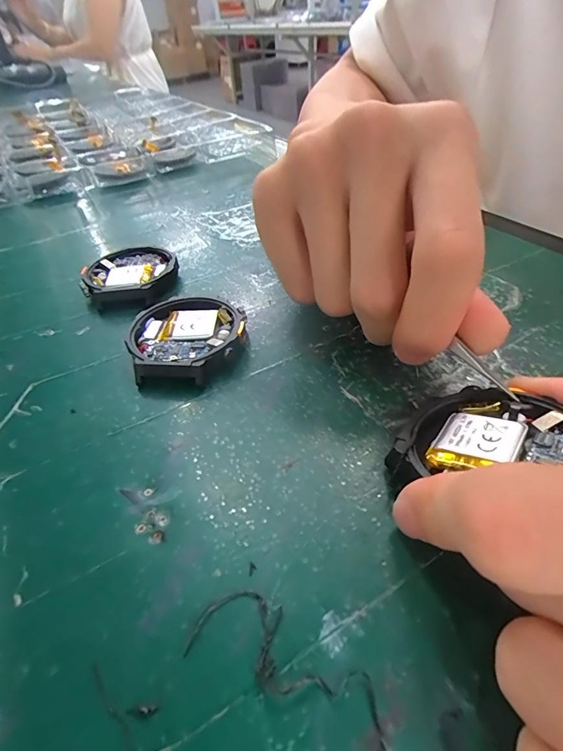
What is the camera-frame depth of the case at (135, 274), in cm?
21.1
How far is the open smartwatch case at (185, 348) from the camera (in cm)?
16.8
